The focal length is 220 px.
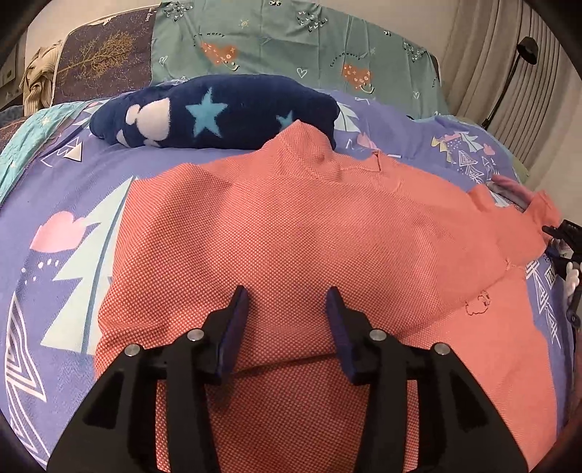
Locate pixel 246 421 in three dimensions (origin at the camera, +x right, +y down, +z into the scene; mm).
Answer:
(-18, 79, 71)

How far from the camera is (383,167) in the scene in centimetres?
23.4

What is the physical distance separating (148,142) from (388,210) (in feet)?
0.979

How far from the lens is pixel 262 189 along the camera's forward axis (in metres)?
0.164

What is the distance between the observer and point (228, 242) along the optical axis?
0.435ft

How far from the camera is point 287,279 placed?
0.123 metres

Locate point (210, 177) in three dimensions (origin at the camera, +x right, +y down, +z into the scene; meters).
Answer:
(-0.060, -0.046, 0.160)

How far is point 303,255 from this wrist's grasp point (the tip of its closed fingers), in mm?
26

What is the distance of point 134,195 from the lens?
0.458 feet

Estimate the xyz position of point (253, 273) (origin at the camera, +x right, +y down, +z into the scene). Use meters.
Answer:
(-0.019, 0.020, 0.123)

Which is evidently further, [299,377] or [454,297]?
[454,297]

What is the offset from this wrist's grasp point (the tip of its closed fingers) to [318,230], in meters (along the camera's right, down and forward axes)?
(0.021, -0.039, 0.021)

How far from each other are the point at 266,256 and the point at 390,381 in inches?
3.77

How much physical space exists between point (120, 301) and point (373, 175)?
0.777 ft

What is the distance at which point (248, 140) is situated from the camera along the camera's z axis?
22.3 cm

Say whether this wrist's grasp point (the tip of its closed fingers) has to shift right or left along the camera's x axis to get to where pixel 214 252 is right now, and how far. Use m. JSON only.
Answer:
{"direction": "left", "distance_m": 0.043}

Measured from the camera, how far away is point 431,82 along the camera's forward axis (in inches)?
30.65

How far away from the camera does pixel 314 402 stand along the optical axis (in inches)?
3.18

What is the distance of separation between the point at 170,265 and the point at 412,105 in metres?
1.184

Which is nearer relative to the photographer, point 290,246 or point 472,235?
point 290,246

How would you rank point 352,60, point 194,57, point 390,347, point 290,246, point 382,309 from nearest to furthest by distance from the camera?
point 390,347 → point 382,309 → point 290,246 → point 194,57 → point 352,60

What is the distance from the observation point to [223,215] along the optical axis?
0.477 feet

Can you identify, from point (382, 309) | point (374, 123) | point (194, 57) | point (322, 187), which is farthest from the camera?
point (194, 57)

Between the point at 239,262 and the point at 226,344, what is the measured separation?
0.186ft

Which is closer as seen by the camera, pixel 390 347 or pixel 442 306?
pixel 390 347

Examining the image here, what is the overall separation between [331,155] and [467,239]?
6.87 inches

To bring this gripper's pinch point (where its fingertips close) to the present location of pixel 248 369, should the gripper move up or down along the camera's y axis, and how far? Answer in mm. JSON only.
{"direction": "down", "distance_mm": 25}
